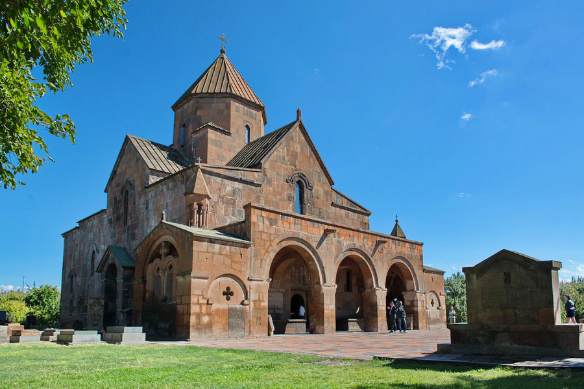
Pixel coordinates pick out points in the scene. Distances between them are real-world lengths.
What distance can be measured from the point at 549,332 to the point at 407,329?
14678 millimetres

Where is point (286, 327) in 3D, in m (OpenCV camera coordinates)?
(-0.22, 5.20, 18.64)

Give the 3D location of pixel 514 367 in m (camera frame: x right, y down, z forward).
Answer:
(3.18, 2.48, 6.85)

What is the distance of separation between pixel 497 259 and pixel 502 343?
1.50 meters

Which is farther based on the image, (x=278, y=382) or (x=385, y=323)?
(x=385, y=323)

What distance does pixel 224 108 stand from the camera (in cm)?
2478

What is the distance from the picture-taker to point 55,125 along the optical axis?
8789mm

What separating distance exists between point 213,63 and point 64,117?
19.6m

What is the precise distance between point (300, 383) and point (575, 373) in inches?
141

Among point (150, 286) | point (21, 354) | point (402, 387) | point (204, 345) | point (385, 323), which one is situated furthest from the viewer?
point (385, 323)

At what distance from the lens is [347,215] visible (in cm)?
2373

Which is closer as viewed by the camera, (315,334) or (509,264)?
(509,264)

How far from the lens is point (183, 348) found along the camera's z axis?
10.6 meters

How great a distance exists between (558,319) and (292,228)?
10191mm

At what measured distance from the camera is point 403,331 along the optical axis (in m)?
19.6

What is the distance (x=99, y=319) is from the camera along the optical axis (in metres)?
20.7

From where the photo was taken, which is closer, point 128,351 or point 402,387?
point 402,387

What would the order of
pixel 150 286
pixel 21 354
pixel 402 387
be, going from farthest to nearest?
pixel 150 286 → pixel 21 354 → pixel 402 387

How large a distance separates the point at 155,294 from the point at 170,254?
5.46 ft

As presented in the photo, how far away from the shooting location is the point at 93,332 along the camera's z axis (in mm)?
12828

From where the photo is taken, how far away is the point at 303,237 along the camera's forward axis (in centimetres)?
1742

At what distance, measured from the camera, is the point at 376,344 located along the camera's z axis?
468 inches

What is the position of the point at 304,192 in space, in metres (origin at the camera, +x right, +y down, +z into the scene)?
(0.58, -0.10, 21.78)
